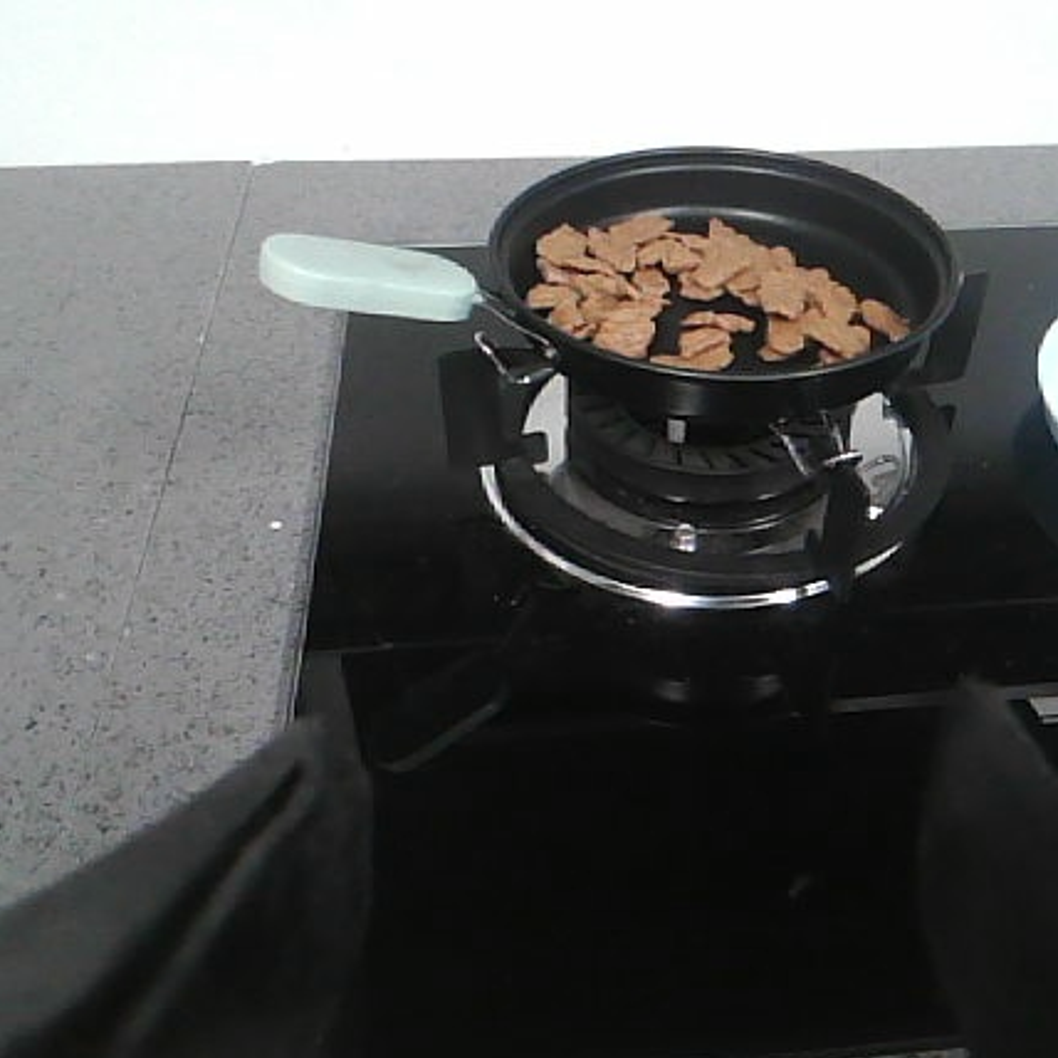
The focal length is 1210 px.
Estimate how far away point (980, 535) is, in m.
0.446
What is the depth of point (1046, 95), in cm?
68.6
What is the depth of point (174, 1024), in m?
0.078
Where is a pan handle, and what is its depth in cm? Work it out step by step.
Position in the image: (310, 270)
Edge pixels: (261, 263), (481, 295)
Span in the image = √((481 − 261)² + (295 − 263)²) = 222 px
Physical span ≈ 6.4 cm
Distance = focal length × physical span / span in the image = 1210 × 6.4 / 222 = 34.9 cm
